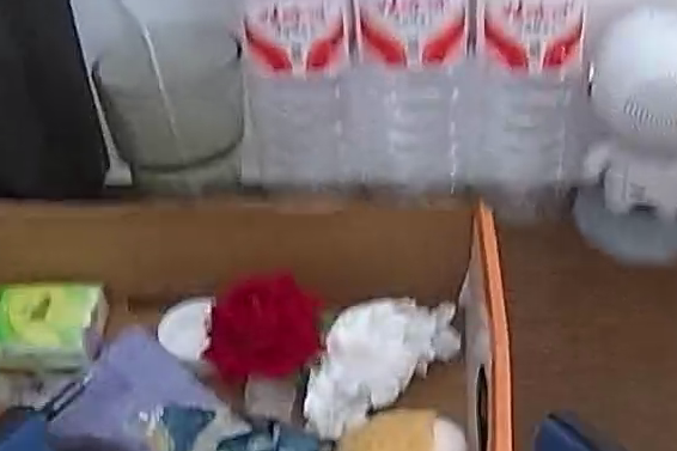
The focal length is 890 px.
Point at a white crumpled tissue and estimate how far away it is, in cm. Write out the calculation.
Position in the image: (378, 343)
Edge pixels: (303, 410), (429, 308)
Size in the image = sqrt((429 - 303)**2 + (410 - 308)**2) = 162 px
Real size ~ 7.8 cm
Depth = focal length * real size / size in the image = 890 * 7.8 / 162 = 42.9 cm
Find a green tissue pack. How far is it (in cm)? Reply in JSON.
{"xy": [40, 325], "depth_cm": 44.9}
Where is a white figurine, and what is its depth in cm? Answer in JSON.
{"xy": [653, 128], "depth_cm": 44.1}
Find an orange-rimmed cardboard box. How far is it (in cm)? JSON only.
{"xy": [494, 367], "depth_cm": 33.9}
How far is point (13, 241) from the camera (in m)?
0.47
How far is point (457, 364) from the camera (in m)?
0.43
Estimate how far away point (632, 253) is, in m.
0.49
